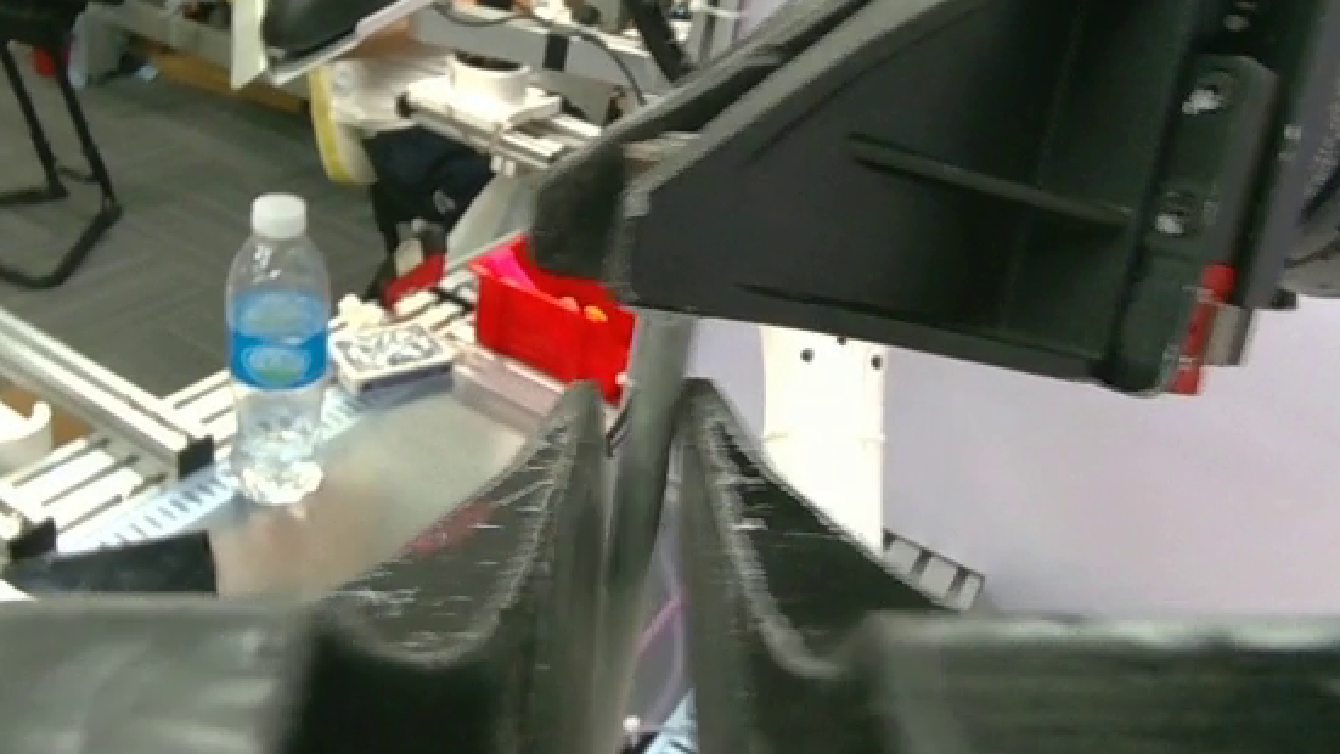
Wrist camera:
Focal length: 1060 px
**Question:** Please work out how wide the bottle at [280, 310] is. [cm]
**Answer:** Approximately 6.0 centimeters.

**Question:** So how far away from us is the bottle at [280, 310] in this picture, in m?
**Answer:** The camera is 0.670 meters from the bottle at [280, 310].

